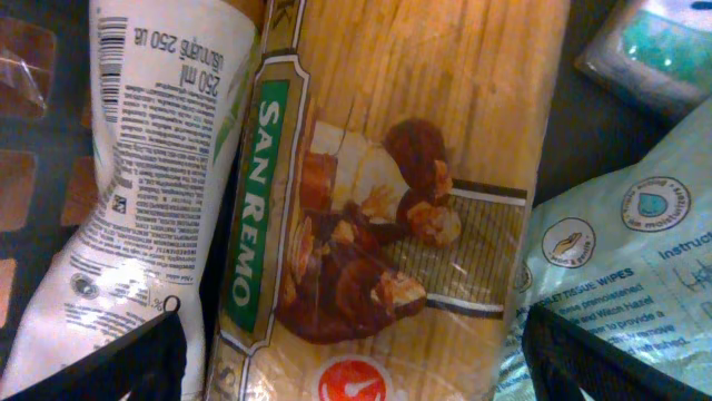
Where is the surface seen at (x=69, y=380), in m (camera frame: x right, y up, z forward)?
(-0.049, -0.031, 0.061)

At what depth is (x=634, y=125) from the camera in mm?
107

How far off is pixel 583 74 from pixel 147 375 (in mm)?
143

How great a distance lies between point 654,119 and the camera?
105 mm

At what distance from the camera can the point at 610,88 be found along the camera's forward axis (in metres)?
0.106

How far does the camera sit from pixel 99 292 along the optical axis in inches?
3.73

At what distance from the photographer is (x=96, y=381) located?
0.211 ft

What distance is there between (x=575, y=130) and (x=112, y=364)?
13.3 centimetres

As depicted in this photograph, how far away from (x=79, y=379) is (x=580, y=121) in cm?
13.8

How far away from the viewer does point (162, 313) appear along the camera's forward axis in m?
0.088

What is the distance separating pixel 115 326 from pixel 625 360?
4.66 inches

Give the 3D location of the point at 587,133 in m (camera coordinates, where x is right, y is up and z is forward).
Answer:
(0.071, 0.021, 0.110)

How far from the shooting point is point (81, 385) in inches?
2.42

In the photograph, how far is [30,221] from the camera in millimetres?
130

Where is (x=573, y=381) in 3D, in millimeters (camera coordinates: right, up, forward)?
(46, -38, 75)

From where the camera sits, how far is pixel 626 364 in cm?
6.7

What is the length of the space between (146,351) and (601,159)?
13.3 cm
